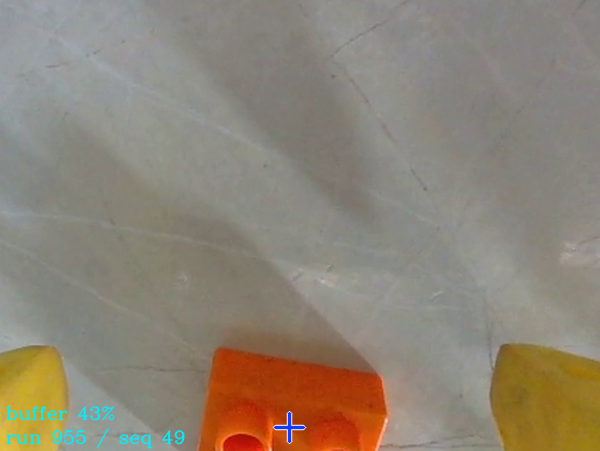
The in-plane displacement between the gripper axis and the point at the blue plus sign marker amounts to 0.1 inches to the right and 0.4 inches down.
